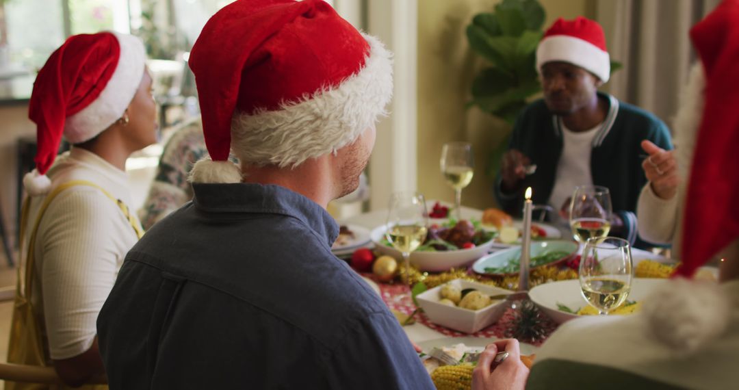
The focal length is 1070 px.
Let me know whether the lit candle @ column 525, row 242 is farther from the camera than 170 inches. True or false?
False.
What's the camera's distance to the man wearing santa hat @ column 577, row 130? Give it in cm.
The camera is 358.2 centimetres from the man wearing santa hat @ column 577, row 130.
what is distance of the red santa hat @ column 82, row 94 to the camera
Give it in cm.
Roughly 256.6 centimetres.
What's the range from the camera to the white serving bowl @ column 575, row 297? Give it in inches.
Maybe 92.2 inches.
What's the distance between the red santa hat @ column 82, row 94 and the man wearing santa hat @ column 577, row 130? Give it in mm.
1718 millimetres
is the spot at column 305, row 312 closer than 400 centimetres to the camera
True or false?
True.
